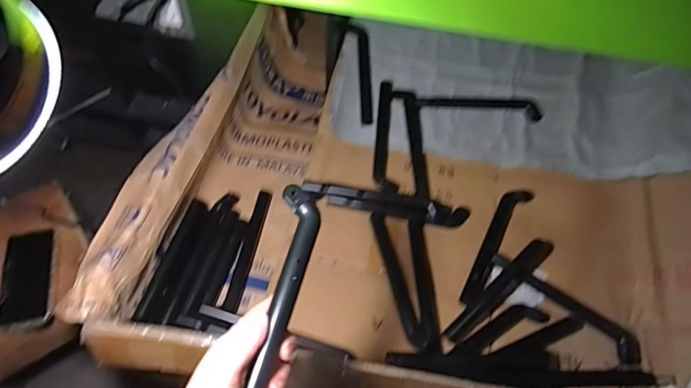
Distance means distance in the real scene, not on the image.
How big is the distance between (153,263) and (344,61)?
0.540 m

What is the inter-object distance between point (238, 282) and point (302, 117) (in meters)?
0.389

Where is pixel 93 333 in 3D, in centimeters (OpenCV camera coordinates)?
(-29.9, 16.5, 55.3)

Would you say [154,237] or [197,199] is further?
[197,199]

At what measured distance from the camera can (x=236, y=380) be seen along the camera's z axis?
1.224ft

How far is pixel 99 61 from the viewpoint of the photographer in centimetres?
94.7

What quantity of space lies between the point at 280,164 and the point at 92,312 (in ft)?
1.375

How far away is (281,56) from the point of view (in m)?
1.020

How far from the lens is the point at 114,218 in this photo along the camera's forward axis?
670 millimetres

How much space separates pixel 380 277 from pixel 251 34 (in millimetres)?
519

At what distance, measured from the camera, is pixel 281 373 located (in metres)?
0.403

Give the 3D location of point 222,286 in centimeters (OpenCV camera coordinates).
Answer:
(-19.3, 14.5, 73.3)

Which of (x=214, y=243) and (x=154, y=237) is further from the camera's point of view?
(x=214, y=243)

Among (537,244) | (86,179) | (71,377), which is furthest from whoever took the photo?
(86,179)

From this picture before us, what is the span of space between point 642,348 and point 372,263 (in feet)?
1.419

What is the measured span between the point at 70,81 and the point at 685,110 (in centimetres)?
114.3

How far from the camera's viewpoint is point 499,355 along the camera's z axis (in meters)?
0.696

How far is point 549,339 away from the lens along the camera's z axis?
2.327 feet

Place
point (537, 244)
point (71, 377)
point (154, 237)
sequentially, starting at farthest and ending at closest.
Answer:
point (71, 377), point (537, 244), point (154, 237)

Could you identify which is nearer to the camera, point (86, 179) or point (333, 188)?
point (333, 188)

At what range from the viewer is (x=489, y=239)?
796 mm

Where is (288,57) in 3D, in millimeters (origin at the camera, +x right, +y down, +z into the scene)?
(-127, -304, 1037)

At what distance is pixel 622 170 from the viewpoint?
2.639 feet
